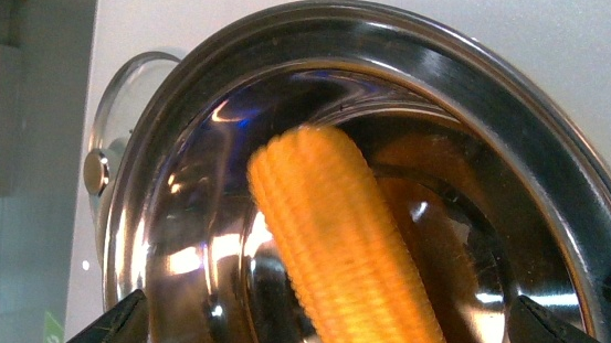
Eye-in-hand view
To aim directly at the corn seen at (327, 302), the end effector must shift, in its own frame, down.
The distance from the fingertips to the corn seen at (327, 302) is 3.4 in.
